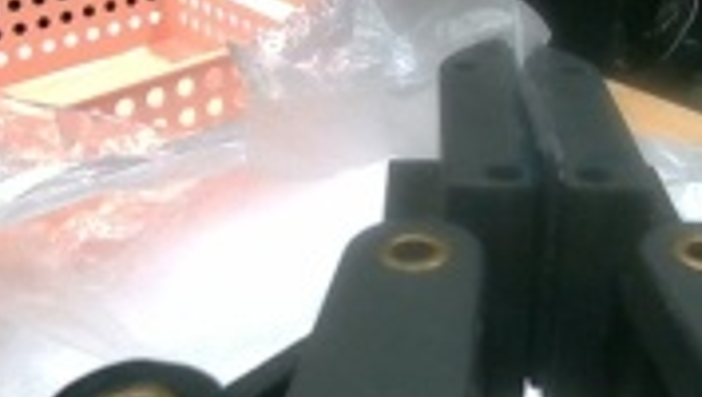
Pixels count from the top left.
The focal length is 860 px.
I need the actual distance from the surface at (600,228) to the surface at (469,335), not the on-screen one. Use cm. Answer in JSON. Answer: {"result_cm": 2.2}
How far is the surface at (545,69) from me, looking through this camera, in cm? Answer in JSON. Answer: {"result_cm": 10.8}
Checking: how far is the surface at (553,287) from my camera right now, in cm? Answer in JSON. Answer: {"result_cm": 8.3}
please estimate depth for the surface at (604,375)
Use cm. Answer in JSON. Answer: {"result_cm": 8.4}
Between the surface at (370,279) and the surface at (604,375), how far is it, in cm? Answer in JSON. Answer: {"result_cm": 2.9}
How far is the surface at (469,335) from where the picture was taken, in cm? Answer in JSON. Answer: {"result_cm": 6.5}
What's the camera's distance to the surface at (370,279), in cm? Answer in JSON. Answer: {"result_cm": 7.1}
